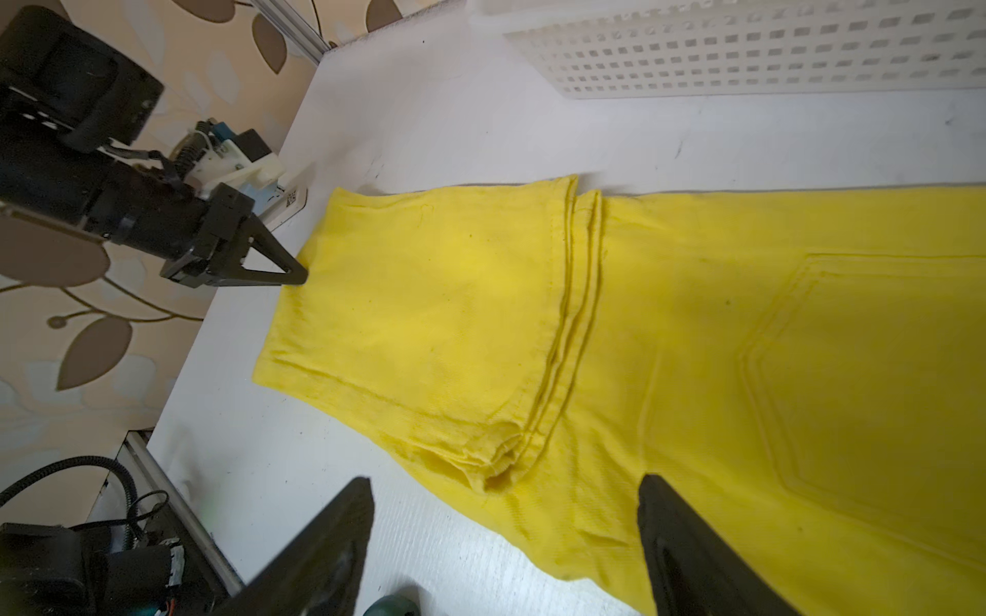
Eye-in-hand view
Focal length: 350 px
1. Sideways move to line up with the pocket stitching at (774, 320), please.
right by 150 millimetres
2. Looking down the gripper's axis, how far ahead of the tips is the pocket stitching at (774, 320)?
104 millimetres
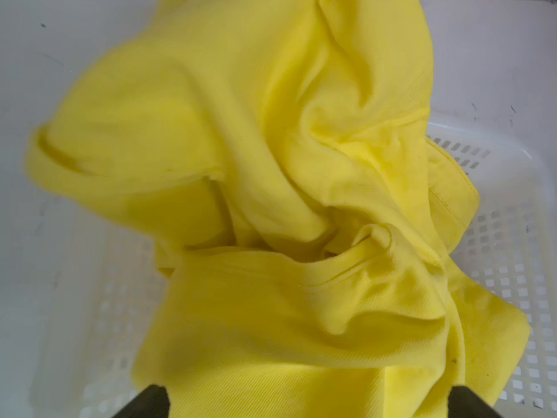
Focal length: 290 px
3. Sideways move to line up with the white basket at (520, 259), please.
right by 196 millimetres
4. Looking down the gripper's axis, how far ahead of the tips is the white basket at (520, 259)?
164 millimetres
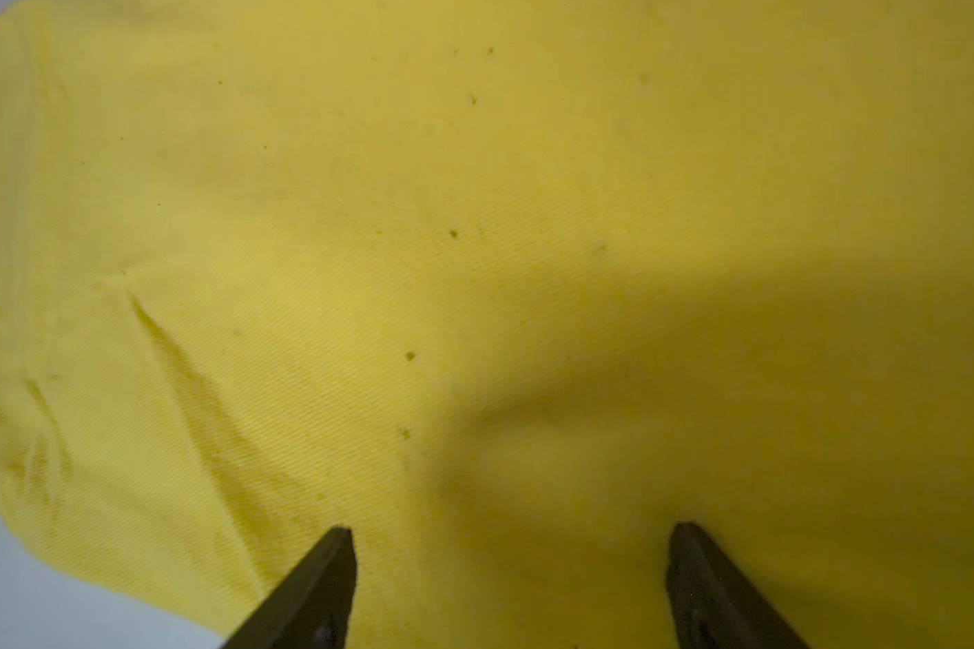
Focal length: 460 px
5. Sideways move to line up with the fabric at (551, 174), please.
right by 10 millimetres
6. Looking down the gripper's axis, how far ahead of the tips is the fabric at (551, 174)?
48 millimetres
